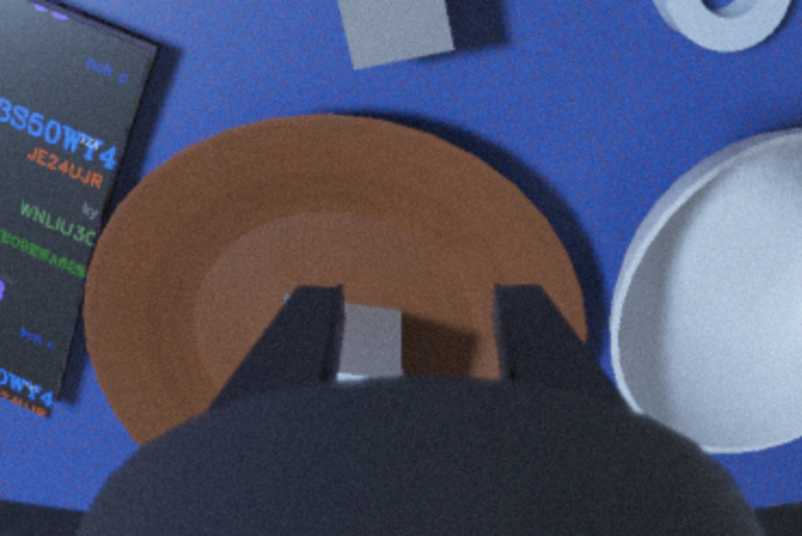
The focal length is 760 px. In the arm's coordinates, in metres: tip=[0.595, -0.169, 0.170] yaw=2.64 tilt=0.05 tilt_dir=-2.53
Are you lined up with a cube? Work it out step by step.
Cube: at (393, 5)
Going straight down, the gripper lands at: (406, 42)
Gap right in the picture ≈ -0.005 m
Gap up in the picture ≈ 0.015 m
Picture right, in the arm's axes = (cos(yaw), sin(yaw)) = (cos(2.64), sin(2.64)) = (-0.877, 0.481)
Picture up, in the arm's axes = (-sin(yaw), cos(yaw)) = (-0.481, -0.877)
Move = gap right × picture right + gap up × picture up = -0.005 × (-0.877, 0.481) + 0.015 × (-0.481, -0.877) = (-0.003, -0.016) m
Target = tip + move = (0.595, -0.169) + (-0.003, -0.016) = (0.592, -0.185) m
Length of the move = √((-0.003)² + (-0.016)²) = 0.016 m
Lined up (within 0.02 m)? 0.016 < 0.02, so yes
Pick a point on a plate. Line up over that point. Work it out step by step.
Plate: at (306, 226)
Going straight down, the gripper lands at: (406, 42)
Gap right in the picture ≈ -0.046 m
Gap up in the picture ≈ -0.090 m
Picture right, in the arm's axes = (cos(yaw), sin(yaw)) = (cos(2.64), sin(2.64)) = (-0.877, 0.481)
Picture up, in the arm's axes = (-sin(yaw), cos(yaw)) = (-0.481, -0.877)
Move = gap right × picture right + gap up × picture up = -0.046 × (-0.877, 0.481) + (-0.090) × (-0.481, -0.877) = (0.084, 0.057) m
Target = tip + move = (0.595, -0.169) + (0.084, 0.057) = (0.679, -0.112) m
Length of the move = √(0.084² + 0.057²) = 0.102 m
Already lined up (within 0.02 m)? 0.102 ≥ 0.02, so no
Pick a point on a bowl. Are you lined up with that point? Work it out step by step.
Bowl: at (772, 287)
Going straight down, the gripper lands at: (406, 42)
Gap right in the picture ≈ 0.188 m
Gap up in the picture ≈ -0.130 m
Picture right, in the arm's axes = (cos(yaw), sin(yaw)) = (cos(2.64), sin(2.64)) = (-0.877, 0.481)
Picture up, in the arm's axes = (-sin(yaw), cos(yaw)) = (-0.481, -0.877)
Move = gap right × picture right + gap up × picture up = 0.188 × (-0.877, 0.481) + (-0.130) × (-0.481, -0.877) = (-0.102, 0.204) m
Target = tip + move = (0.595, -0.169) + (-0.102, 0.204) = (0.493, 0.035) m
Length of the move = √((-0.102)² + 0.204²) = 0.228 m
Lined up (within 0.02 m)? 0.228 ≥ 0.02, so no
